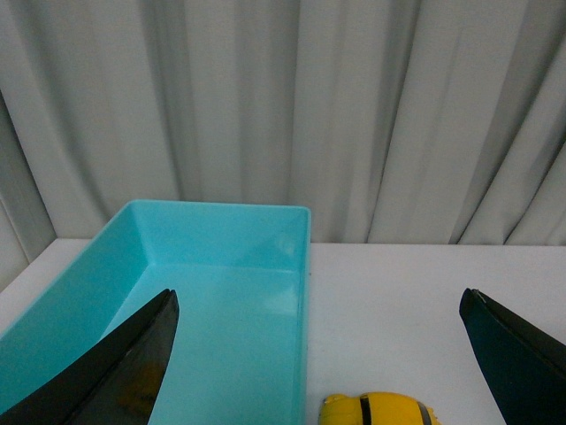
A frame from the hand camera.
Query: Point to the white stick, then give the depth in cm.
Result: I'd need a view that shows the white stick, and this one doesn't.
Query: Point to the turquoise bin.
Result: 225,293
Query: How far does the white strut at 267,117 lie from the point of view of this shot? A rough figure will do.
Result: I can't spot any white strut.
